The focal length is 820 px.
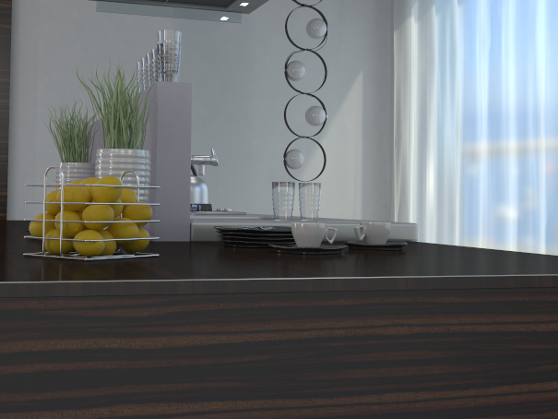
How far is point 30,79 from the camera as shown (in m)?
5.38

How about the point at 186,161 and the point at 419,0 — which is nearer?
the point at 186,161

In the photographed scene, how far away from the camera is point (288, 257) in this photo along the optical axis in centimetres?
167

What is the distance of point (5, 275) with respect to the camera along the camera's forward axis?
1.17 meters

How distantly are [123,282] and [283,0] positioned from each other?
240 inches

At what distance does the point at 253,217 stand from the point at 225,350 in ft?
7.31

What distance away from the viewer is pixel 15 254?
64.0 inches

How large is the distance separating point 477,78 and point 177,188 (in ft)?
13.7

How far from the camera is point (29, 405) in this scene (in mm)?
1101

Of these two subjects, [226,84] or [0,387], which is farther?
[226,84]

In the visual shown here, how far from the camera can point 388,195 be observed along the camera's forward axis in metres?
7.31

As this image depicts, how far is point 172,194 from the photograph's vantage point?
2.27 metres

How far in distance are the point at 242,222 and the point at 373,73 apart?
5133 mm

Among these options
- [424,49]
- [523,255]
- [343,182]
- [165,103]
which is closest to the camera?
[523,255]

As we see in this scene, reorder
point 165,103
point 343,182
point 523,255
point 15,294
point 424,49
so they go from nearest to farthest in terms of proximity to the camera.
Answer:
point 15,294 < point 523,255 < point 165,103 < point 424,49 < point 343,182

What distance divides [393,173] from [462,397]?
5.84 meters

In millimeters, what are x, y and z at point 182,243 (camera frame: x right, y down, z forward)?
(-259, 90, 2180)

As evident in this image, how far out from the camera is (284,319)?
48.4 inches

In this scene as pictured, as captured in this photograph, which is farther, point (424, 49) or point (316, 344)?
point (424, 49)

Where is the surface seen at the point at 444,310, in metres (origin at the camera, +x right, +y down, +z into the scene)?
(0.26, 0.16, 1.33)

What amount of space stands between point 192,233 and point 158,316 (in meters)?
1.14

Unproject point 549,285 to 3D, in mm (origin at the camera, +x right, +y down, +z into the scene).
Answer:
(444, 125, 1389)

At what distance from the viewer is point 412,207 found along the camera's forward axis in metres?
6.71
